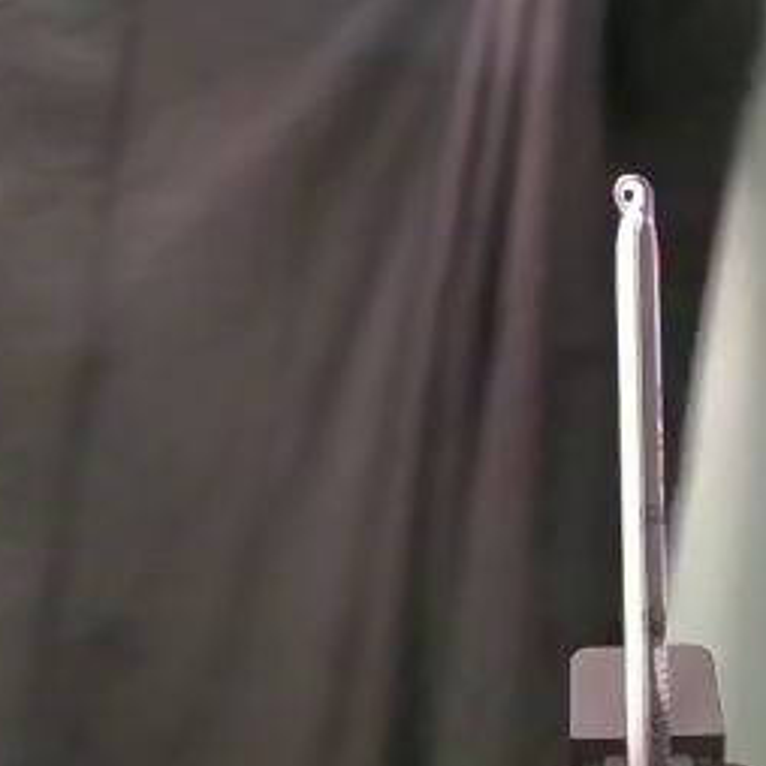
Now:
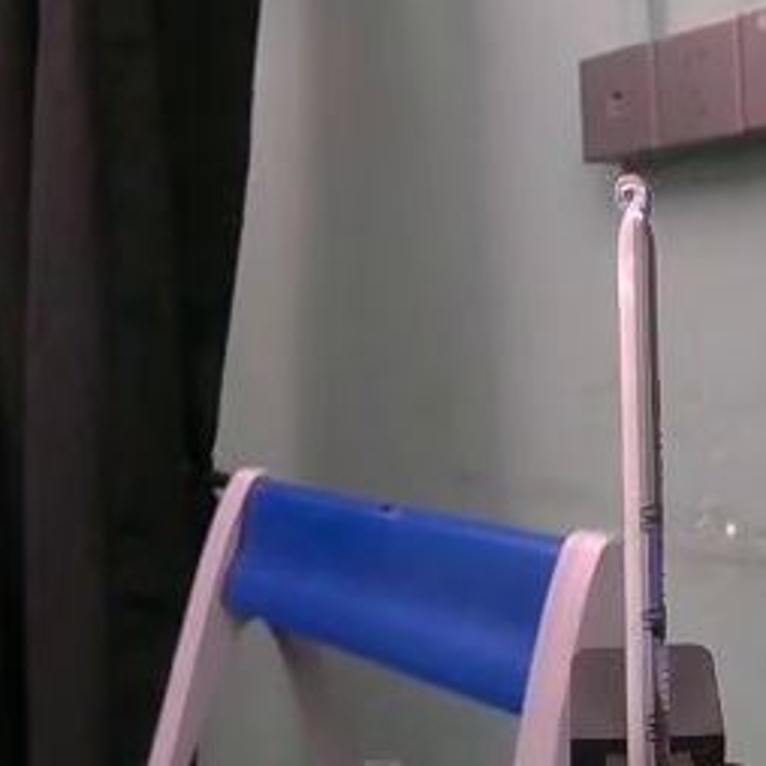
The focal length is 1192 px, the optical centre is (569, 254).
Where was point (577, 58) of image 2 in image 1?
out of view
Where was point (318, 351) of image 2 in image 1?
[743, 690]
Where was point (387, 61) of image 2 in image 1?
out of view
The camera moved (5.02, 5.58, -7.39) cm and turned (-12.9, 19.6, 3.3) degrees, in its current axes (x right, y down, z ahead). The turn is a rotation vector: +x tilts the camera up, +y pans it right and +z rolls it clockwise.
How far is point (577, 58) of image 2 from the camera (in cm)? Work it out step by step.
Same point in image 1: out of view, so can't triangulate
Depth by eye ≈ 103.9 cm
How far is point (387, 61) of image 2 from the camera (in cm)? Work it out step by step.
Same point in image 1: out of view, so can't triangulate
Depth by eye ≈ 127.2 cm
